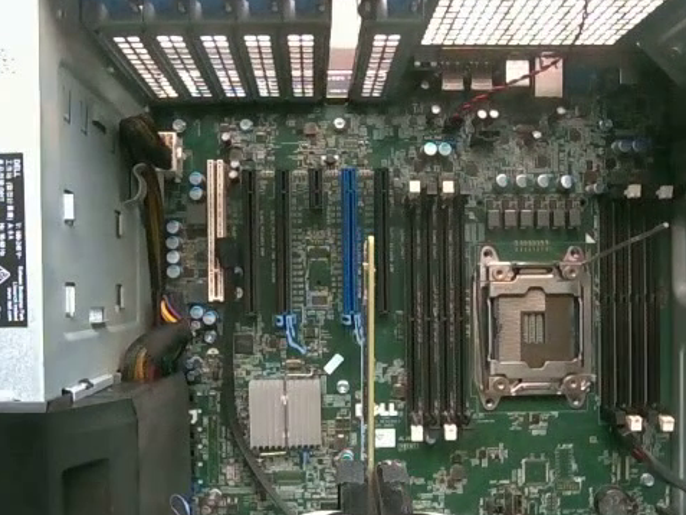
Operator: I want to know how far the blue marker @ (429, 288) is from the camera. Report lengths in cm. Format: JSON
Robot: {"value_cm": null}
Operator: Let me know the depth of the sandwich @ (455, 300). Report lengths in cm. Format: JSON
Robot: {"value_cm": null}
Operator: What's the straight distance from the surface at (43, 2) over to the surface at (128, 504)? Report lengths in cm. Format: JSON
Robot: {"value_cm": 19.9}
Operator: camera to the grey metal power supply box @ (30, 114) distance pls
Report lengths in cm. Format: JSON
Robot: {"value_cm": 20.8}
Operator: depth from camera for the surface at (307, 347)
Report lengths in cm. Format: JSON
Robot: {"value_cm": 35.1}
